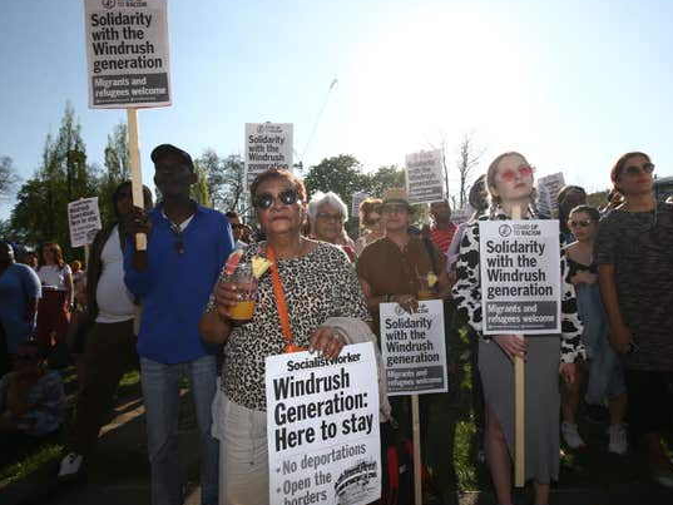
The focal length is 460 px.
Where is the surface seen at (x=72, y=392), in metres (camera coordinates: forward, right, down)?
(7.31, -4.09, 2.18)

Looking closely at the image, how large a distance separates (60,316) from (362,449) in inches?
284

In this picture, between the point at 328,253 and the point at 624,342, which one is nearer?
the point at 328,253

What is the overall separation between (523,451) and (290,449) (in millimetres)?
1577

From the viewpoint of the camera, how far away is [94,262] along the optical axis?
3.87 m

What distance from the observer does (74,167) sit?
120 feet

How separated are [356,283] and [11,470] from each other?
433cm

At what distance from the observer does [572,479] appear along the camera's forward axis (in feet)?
11.9

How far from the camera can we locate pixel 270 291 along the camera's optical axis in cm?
208

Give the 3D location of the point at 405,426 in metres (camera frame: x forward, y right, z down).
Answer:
(3.94, 0.60, 1.51)

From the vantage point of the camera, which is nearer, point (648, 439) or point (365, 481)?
point (365, 481)

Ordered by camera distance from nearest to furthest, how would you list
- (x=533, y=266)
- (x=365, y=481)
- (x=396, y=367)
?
(x=365, y=481) → (x=533, y=266) → (x=396, y=367)

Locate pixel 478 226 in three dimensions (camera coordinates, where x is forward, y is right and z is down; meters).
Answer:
(2.94, 0.92, -0.17)

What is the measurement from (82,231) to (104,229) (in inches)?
175

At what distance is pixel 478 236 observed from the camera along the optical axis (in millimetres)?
2943

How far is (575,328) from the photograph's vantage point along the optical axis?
9.34 feet

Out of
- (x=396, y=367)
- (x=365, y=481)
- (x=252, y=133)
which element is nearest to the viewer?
(x=365, y=481)

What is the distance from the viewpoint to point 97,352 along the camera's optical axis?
3.82 meters

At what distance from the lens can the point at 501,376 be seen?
2.84 metres

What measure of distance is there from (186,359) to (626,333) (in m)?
3.17

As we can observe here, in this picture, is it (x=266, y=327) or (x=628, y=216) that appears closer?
(x=266, y=327)

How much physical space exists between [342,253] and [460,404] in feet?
13.2

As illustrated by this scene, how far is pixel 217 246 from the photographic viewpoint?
310 centimetres
